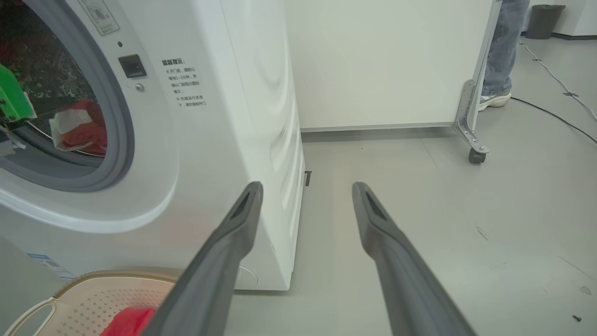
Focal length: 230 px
Which sits in front relative to the camera, the spot at (57, 82) or the dark caster at (475, 156)?
(A) the spot at (57, 82)
(B) the dark caster at (475, 156)
A
Which is the closer of the two, the spot at (58, 196) or the metal bracket leg at (469, 116)?
(A) the spot at (58, 196)
(B) the metal bracket leg at (469, 116)
A
distance camera the spot at (301, 119)
(A) 88 cm
(B) 51 cm
(C) 29 cm
A
Which is more close to camera, the spot at (250, 116) or the spot at (547, 212)?
(A) the spot at (250, 116)
(B) the spot at (547, 212)
A
What distance is the spot at (119, 310) from the camera at?
(A) 45 cm
(B) 32 cm
A
quick q: the spot at (479, 245) under 23 cm from the cam?
(A) Yes
(B) No
B
